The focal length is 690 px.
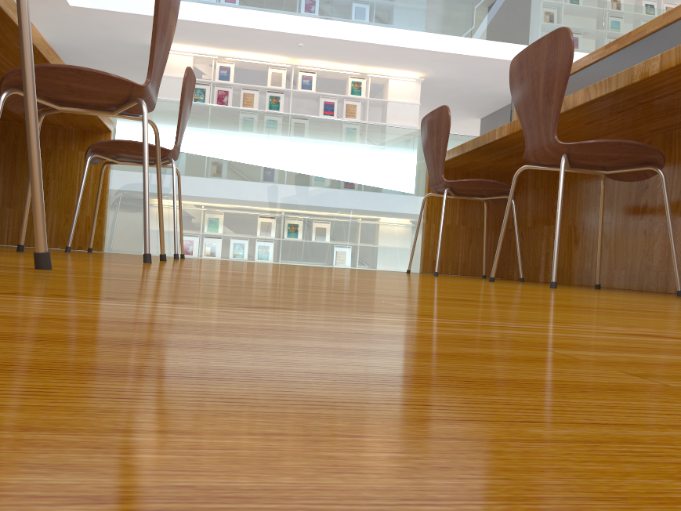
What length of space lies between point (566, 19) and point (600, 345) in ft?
32.0

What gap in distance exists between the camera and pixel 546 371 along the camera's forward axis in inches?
8.6

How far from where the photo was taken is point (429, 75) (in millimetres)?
9816

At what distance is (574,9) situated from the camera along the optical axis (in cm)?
912

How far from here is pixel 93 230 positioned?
8.99 ft

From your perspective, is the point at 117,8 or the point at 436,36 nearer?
the point at 117,8

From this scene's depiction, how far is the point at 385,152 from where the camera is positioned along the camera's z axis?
3.66m

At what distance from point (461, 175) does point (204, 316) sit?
3465 mm

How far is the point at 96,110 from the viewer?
5.31ft

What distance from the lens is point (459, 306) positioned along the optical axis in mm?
568

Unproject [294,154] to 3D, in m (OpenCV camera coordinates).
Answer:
(-0.24, -0.51, 3.54)

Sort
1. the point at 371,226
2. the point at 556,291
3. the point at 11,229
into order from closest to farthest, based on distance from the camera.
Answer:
1. the point at 556,291
2. the point at 11,229
3. the point at 371,226

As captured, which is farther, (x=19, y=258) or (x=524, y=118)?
(x=524, y=118)

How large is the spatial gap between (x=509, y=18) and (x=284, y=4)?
2918 millimetres

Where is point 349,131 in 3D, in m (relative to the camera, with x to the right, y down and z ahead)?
(0.05, -0.65, 3.61)

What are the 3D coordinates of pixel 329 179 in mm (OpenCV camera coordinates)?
(-57, -391, 3589)

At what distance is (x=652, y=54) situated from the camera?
260 cm

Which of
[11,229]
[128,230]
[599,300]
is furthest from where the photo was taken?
[128,230]

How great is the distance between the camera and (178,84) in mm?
9319

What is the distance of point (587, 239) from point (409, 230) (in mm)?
1046

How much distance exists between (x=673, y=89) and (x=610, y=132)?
0.60 meters

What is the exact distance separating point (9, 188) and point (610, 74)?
8.75 feet

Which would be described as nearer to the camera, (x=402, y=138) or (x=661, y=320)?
(x=661, y=320)
